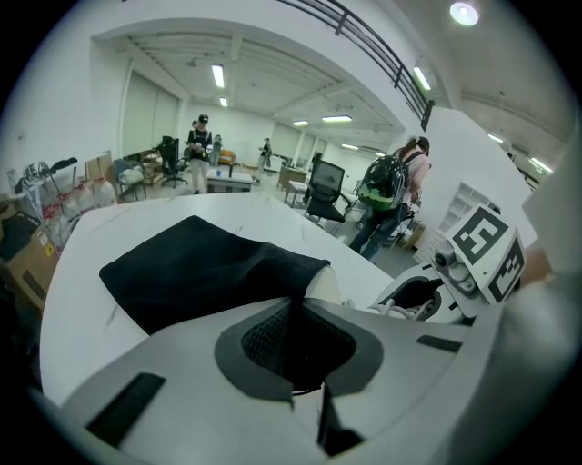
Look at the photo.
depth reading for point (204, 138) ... 198.0 centimeters
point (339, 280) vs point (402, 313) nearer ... Point (402, 313)
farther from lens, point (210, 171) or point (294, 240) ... Point (210, 171)
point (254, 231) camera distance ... 35.0 centimeters
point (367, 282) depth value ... 30.5 centimeters
